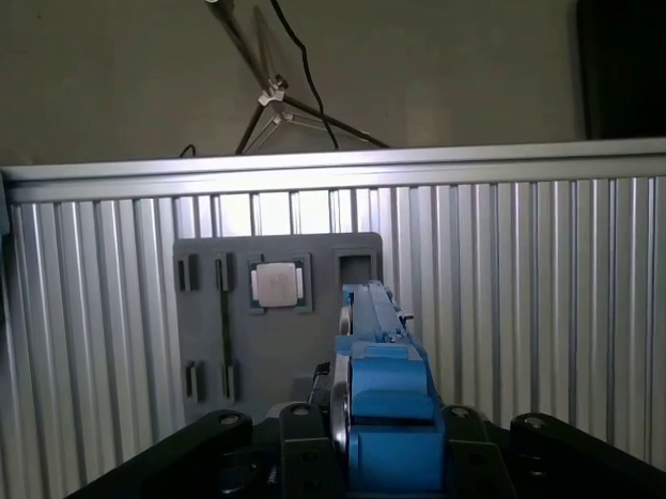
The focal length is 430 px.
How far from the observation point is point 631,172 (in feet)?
1.376

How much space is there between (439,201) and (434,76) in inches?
35.42

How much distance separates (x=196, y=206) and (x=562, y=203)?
365mm

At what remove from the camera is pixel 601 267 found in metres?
0.421

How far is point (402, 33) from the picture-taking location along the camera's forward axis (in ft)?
3.878

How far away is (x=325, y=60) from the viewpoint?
3.895 feet

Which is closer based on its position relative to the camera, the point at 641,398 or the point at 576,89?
the point at 641,398

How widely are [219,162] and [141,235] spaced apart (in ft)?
0.351

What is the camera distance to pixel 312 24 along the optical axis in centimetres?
118.2

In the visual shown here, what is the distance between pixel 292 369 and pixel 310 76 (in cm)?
96.9

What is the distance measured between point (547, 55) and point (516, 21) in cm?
12.8

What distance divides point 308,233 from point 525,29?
3.696 feet

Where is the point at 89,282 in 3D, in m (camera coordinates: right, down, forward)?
(-0.246, 0.033, 0.425)

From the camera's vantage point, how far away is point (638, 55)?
106.2 cm

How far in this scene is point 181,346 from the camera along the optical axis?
42.0 centimetres

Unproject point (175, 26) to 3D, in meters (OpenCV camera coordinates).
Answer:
(-0.450, -0.640, 1.214)

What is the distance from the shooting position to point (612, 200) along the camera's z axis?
0.423 meters

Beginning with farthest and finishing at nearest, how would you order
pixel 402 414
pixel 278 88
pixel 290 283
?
pixel 278 88, pixel 290 283, pixel 402 414

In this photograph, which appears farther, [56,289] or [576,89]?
[576,89]

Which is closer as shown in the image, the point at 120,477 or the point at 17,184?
the point at 120,477

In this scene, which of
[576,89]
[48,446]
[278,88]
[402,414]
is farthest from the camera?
[576,89]

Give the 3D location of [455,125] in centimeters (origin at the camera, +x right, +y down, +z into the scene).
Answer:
(34.4, -34.7, 118.6)

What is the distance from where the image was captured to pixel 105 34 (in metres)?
1.220
